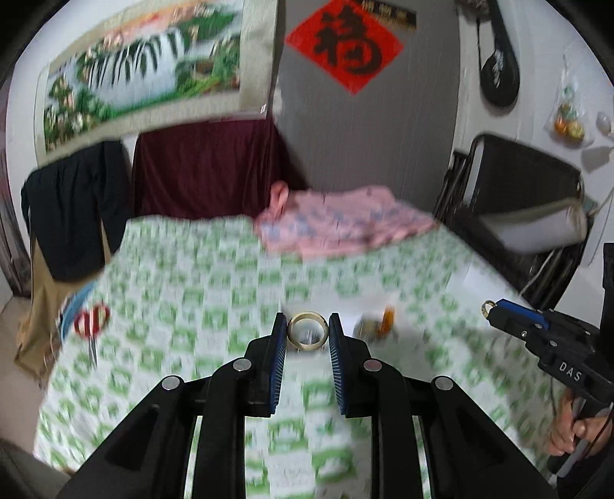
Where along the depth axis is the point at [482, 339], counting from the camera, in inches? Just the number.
12.5
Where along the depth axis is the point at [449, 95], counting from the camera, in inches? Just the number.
27.1
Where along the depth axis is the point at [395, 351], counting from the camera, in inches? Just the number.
12.3
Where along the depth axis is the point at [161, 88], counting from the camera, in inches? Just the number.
20.4
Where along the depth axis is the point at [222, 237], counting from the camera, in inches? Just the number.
21.8
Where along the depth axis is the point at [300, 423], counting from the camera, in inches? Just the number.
8.8
